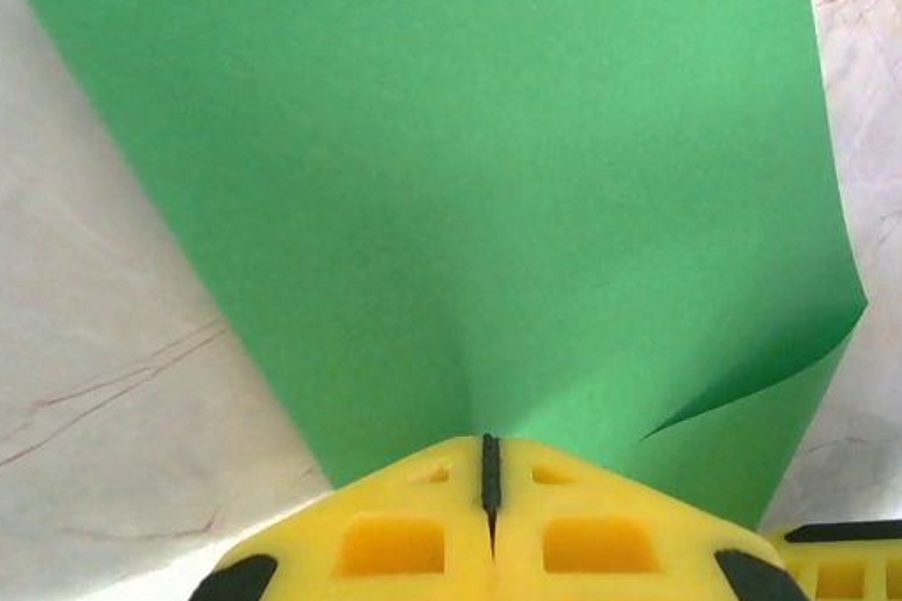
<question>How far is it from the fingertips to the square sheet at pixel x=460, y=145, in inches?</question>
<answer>Around 1.8 in to the square sheet at pixel x=460, y=145.</answer>
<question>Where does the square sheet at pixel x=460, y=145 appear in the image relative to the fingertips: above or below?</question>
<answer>The square sheet at pixel x=460, y=145 appears above the fingertips in the image.</answer>
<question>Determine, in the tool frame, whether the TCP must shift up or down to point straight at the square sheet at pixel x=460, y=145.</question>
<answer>In the tool frame, the vertical direction toward the square sheet at pixel x=460, y=145 is up.</answer>
